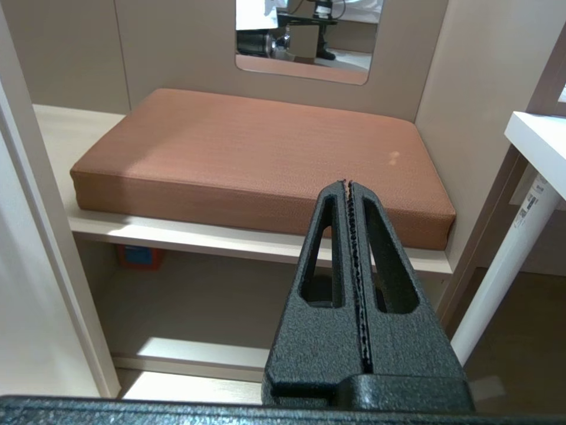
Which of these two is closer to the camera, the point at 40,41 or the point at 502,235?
the point at 502,235

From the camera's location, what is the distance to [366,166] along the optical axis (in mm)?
724

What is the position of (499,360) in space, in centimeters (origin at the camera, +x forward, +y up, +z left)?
(97.2, -40.1, -58.3)

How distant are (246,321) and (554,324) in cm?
91.3

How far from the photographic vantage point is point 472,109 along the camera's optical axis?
2.026 ft

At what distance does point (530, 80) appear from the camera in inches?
17.95

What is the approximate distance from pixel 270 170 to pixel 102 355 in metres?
0.48

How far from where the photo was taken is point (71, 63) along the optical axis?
38.33 inches

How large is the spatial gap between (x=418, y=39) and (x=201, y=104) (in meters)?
0.53

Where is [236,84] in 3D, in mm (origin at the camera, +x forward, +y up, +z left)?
(963, 321, 116)

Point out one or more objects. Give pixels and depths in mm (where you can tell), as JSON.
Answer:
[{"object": "brown bench cushion", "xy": [260, 148], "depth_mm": 744}, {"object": "mirror", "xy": [308, 36]}]

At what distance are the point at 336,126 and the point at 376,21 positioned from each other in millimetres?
261

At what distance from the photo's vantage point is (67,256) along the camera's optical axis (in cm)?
58.9

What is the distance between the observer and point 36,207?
1.718 ft

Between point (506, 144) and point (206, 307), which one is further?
point (206, 307)

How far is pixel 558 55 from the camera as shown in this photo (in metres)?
0.42

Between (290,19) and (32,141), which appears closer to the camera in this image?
(32,141)

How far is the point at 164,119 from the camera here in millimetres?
814
